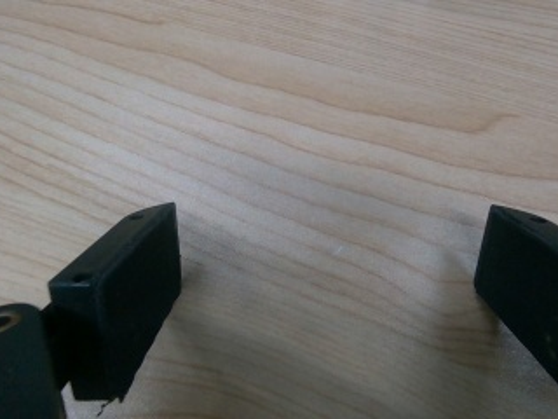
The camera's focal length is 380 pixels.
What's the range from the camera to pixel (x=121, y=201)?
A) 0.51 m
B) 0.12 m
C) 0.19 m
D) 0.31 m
B
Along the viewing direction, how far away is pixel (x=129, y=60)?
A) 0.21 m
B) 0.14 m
B
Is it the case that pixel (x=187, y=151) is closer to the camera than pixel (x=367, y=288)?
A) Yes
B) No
B
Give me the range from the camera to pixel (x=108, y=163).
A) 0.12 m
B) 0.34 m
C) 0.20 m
A
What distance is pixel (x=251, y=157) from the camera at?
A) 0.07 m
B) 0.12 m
B
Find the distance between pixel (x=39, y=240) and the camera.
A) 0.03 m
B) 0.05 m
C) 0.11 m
C
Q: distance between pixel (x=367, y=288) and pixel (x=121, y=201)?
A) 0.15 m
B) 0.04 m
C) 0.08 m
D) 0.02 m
C
